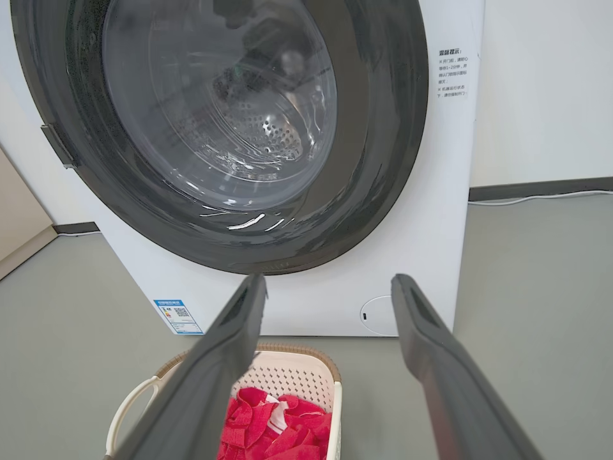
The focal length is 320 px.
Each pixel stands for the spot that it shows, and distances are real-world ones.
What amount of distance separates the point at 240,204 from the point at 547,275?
644mm

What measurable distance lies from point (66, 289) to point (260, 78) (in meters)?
1.022

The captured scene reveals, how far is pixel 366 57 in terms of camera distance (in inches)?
12.07

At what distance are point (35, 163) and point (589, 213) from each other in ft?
5.731

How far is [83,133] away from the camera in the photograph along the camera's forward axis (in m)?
0.427

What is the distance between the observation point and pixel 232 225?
475 millimetres

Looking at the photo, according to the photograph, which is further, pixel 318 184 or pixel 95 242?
pixel 95 242

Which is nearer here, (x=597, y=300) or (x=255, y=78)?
(x=255, y=78)

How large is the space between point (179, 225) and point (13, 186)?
1.104m

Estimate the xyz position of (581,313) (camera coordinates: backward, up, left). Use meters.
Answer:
(-0.546, -0.156, -0.513)

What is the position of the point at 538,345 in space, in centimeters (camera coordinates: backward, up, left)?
(-52.2, -20.4, -40.9)

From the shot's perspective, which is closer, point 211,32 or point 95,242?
point 211,32

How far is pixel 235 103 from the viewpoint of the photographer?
43.2cm

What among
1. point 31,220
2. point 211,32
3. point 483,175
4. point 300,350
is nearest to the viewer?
point 211,32

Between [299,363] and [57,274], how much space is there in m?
1.089

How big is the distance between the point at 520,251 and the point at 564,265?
0.089 m

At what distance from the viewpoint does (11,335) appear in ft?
2.971

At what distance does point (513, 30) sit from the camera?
65.1cm

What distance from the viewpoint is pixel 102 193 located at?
18.51 inches

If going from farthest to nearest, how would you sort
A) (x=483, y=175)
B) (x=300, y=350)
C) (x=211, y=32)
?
(x=483, y=175)
(x=300, y=350)
(x=211, y=32)

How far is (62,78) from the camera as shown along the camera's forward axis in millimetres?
390

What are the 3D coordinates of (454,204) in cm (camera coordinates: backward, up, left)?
(-40.6, 3.4, -19.7)

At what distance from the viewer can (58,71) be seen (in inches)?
15.15
